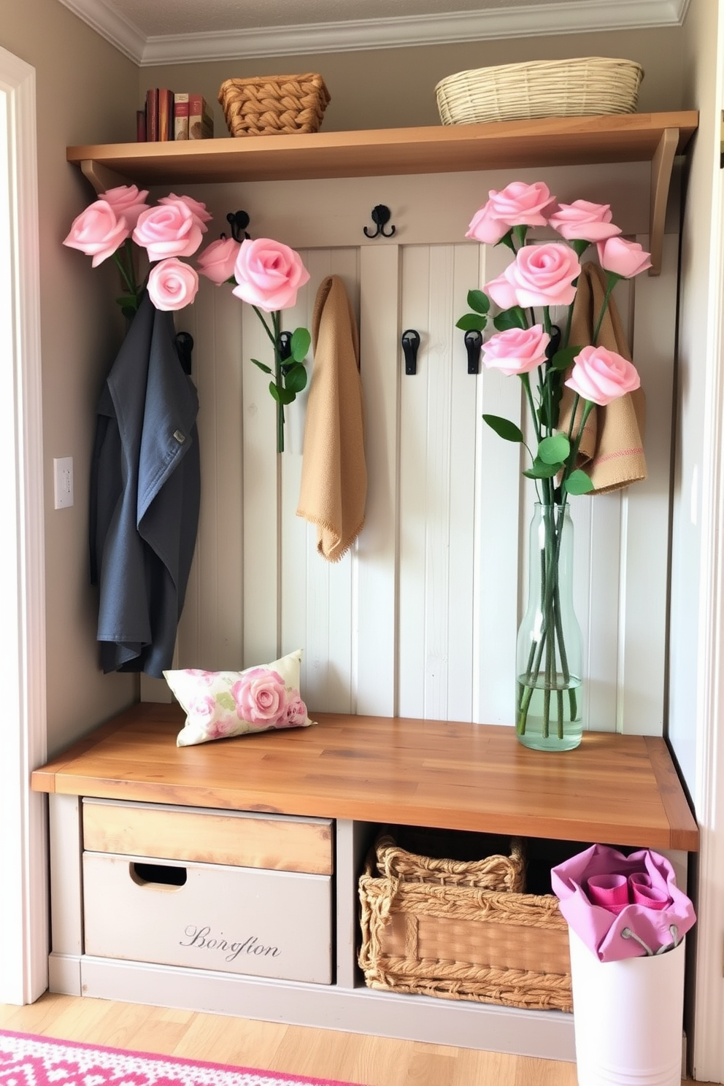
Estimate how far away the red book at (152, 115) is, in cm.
236.9
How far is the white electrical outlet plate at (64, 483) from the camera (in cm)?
231.2
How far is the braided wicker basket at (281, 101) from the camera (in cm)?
225.0
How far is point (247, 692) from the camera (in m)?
2.40
